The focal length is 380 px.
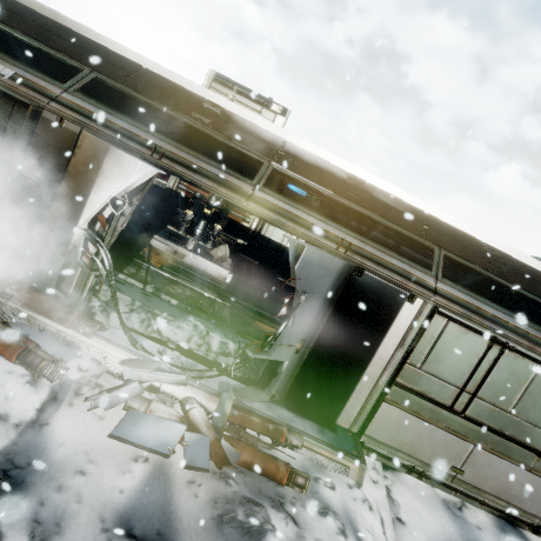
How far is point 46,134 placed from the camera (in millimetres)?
6100

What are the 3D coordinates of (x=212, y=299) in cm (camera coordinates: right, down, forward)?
(-168, 81, 1100)

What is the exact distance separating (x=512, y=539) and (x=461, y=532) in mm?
1266

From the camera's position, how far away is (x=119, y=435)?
182 inches

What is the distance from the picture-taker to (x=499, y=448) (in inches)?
260

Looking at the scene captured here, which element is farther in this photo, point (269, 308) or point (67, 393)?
point (269, 308)

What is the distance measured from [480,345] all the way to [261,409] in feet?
12.3

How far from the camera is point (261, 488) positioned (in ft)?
15.8

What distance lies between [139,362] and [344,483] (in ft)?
11.7

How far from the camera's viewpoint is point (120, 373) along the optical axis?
18.8 ft

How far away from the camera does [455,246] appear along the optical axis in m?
8.23

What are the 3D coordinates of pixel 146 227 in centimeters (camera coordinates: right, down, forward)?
(-429, -151, 1309)

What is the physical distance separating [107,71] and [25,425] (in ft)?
22.3

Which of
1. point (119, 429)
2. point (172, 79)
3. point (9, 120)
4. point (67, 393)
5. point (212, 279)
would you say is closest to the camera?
point (119, 429)

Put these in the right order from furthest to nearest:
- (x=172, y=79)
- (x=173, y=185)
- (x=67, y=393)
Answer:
(x=173, y=185) > (x=172, y=79) > (x=67, y=393)

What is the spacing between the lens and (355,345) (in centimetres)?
649

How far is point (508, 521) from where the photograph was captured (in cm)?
688

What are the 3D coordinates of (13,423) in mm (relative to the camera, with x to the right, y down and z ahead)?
(-2843, 1691, 4299)

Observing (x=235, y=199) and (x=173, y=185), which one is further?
(x=173, y=185)

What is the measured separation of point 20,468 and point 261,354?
10.3 feet

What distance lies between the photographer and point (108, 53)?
8.14m

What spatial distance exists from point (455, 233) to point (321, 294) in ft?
15.1
